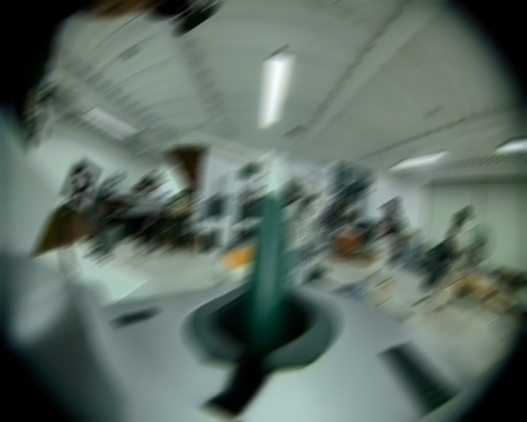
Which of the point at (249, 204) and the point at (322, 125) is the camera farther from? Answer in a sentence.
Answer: The more distant is the point at (249, 204).
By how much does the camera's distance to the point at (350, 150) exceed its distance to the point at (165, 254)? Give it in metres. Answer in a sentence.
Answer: My estimate is 0.45 m.
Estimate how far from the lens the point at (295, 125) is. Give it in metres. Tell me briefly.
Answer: About 2.16 m.
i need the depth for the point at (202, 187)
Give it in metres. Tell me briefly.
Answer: About 3.05 m.
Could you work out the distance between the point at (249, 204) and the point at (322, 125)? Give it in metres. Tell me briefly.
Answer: Estimated: 2.39 m.
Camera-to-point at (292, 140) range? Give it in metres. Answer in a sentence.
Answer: That's 2.82 m.
